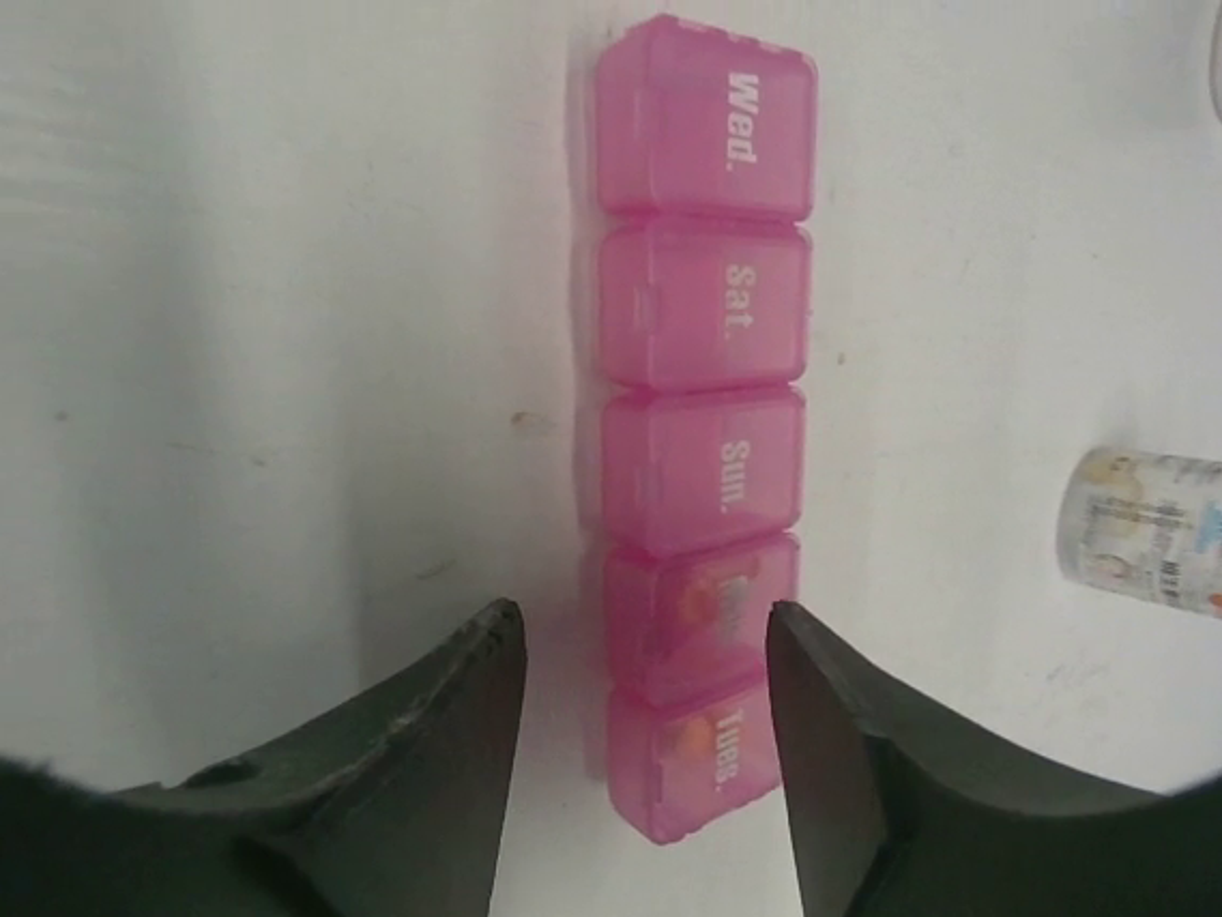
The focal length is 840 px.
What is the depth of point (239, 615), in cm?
12.1
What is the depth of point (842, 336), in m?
0.20
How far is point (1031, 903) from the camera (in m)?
0.05
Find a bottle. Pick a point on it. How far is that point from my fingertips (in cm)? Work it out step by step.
Where the fingertips would meet: pixel (646, 620), depth ≈ 14.9 cm
Bottle: pixel (1216, 537), depth ≈ 25.3 cm
Ahead = object depth − fingertip depth = 25.3 − 14.9 = 10.4 cm
Right of the fingertips ≈ 17.3 cm
Down from the fingertips ≈ -1.3 cm
Distance = √(ahead² + right² + down²) = √(10.4² + 17.3² + (-1.3)²) = 20.2 cm
